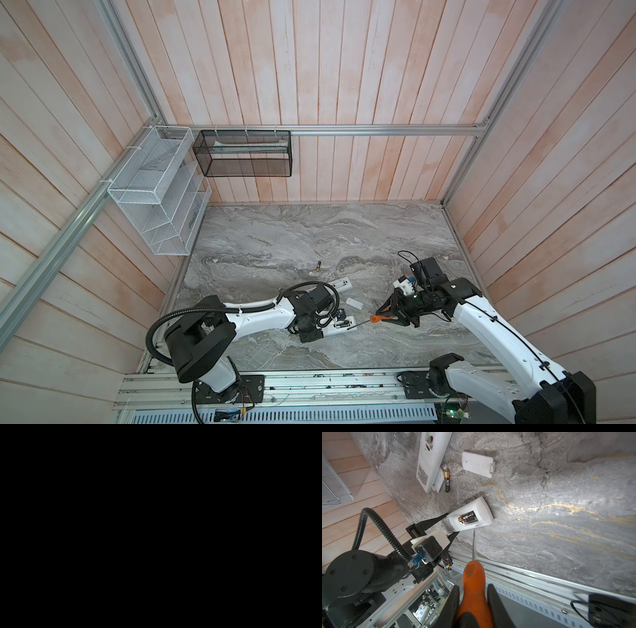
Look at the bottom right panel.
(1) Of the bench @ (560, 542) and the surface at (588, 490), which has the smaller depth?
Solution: The surface at (588, 490).
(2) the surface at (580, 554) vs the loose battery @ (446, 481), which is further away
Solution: The loose battery @ (446, 481).
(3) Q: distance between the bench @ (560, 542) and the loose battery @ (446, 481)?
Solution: 21.6 cm.
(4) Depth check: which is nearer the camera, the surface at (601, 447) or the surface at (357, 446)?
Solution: The surface at (601, 447).
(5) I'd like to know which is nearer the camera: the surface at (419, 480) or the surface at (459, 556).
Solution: The surface at (419, 480).
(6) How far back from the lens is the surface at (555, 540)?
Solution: 15.2 cm.
